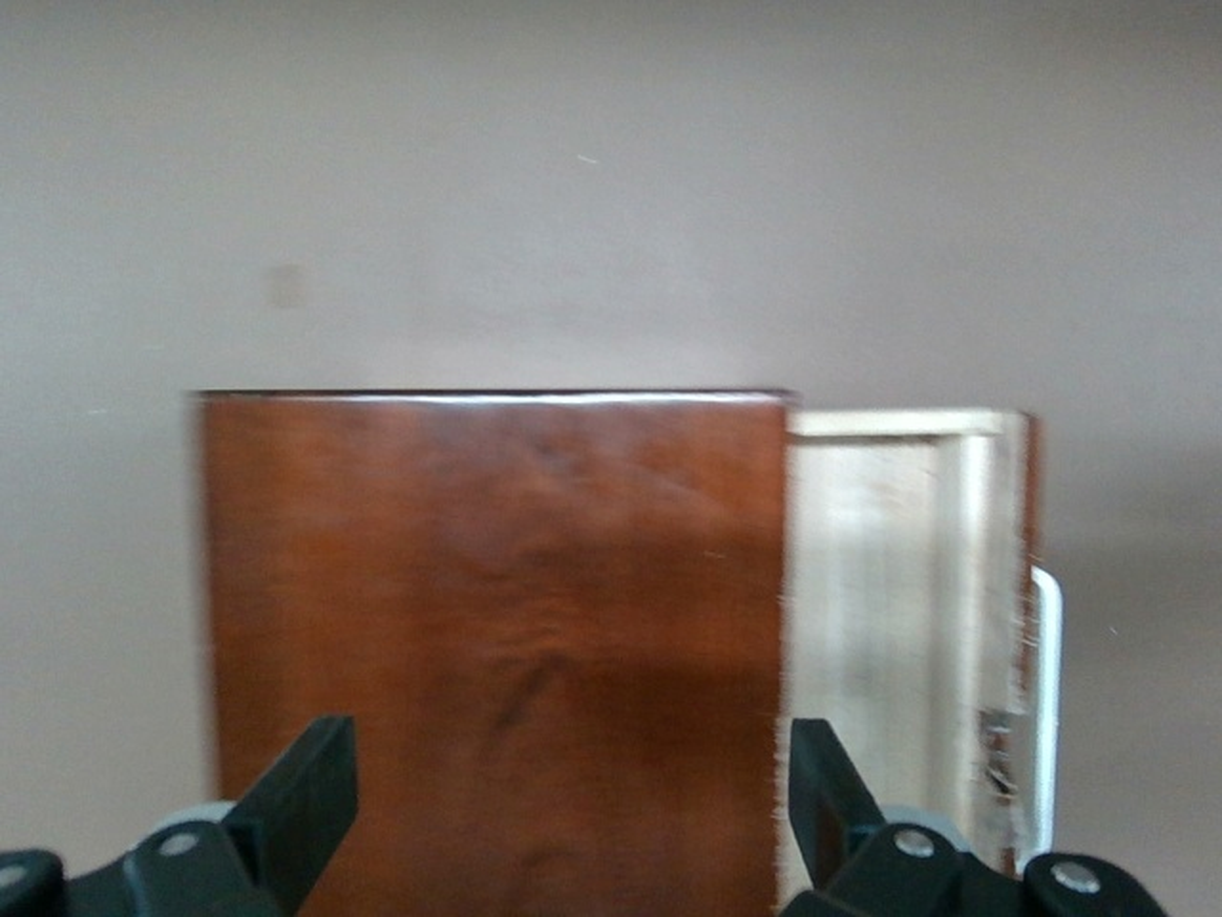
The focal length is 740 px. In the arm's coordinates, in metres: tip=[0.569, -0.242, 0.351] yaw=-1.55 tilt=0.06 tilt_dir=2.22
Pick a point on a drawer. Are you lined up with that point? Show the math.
Drawer: pixel (900, 591)
Where the gripper would land: (609, 570)
Offset right in the image ≈ 0.153 m
Offset up in the image ≈ -0.036 m
Image right, in the arm's axes = (cos(yaw), sin(yaw)) = (cos(-1.55), sin(-1.55)) = (0.021, -1.000)
Image up, in the arm's axes = (-sin(yaw), cos(yaw)) = (1.000, 0.021)
Move = offset right × image right + offset up × image up = 0.153 × (0.021, -1.000) + (-0.036) × (1.000, 0.021) = (-0.033, -0.154) m
New position = tip + move = (0.569, -0.242) + (-0.033, -0.154) = (0.536, -0.396) m
Length of the move = √((-0.033)² + (-0.154)²) = 0.157 m
Lined up (within 0.02 m)? 0.157 ≥ 0.02, so no
